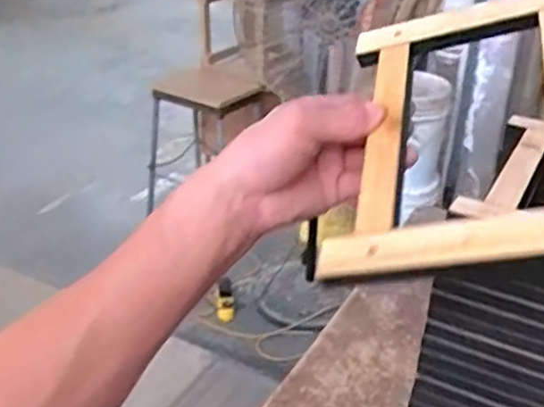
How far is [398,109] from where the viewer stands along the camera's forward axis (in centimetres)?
45.5

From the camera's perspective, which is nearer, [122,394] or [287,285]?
[122,394]

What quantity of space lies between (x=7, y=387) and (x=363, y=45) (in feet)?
1.140

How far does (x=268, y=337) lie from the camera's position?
2.506 metres

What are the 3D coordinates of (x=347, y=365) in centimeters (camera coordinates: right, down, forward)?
(14.6, 31.6, 127.8)

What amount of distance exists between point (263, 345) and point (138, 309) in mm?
2117

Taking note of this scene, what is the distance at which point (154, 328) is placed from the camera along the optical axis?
425mm

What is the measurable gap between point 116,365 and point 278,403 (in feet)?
2.689

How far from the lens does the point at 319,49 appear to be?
2.120 m

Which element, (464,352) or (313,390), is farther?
(313,390)

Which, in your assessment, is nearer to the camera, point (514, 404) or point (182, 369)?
point (514, 404)

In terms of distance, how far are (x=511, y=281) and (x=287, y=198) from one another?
17.9 cm

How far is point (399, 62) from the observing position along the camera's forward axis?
484mm

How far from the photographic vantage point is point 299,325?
99.64 inches

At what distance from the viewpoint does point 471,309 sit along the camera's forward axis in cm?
50.4

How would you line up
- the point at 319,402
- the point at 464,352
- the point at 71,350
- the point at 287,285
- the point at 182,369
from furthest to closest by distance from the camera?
the point at 287,285 → the point at 182,369 → the point at 319,402 → the point at 464,352 → the point at 71,350

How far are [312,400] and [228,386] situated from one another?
1145 mm

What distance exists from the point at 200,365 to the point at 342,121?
2049 mm

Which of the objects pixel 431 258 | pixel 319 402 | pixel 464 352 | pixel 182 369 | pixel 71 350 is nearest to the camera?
pixel 431 258

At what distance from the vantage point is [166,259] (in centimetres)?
42.8

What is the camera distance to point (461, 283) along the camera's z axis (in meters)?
0.495

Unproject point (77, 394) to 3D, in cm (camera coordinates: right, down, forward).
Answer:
(-11.5, 11.4, 39.8)

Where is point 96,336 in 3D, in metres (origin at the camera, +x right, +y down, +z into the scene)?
(-0.105, 0.080, 0.400)
